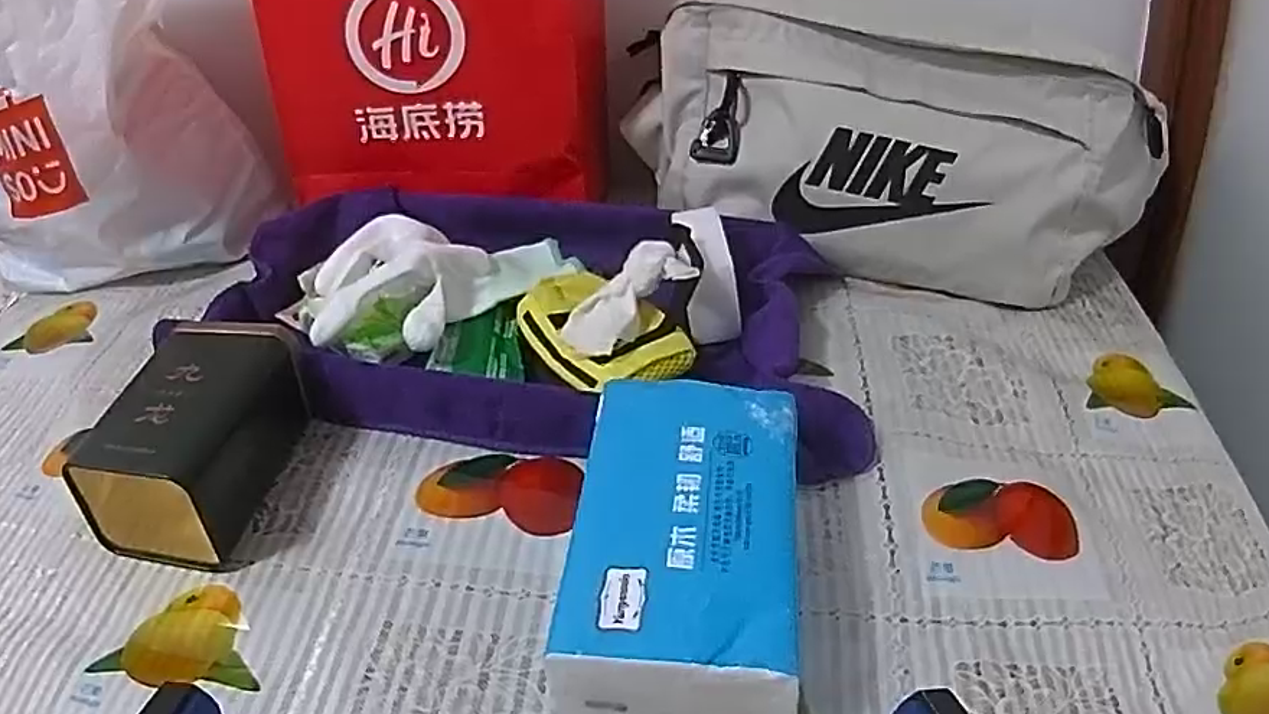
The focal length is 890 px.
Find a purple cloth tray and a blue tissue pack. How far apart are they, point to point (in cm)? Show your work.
Purple cloth tray: at (518, 417), depth ≈ 44.6 cm
Blue tissue pack: at (669, 639), depth ≈ 29.4 cm
Difference across the image ≈ 9.9 cm
Depth difference = 44.6 - 29.4 = 15.2 cm
Distance = √(difference across the image² + depth difference²) = √(9.9² + 15.2²) = 18.1 cm
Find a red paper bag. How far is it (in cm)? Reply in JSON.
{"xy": [430, 0], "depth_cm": 52.5}
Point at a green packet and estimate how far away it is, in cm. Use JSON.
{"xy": [478, 346], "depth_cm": 49.6}
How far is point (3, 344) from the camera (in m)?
0.586
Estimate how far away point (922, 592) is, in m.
0.370
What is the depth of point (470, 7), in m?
0.526
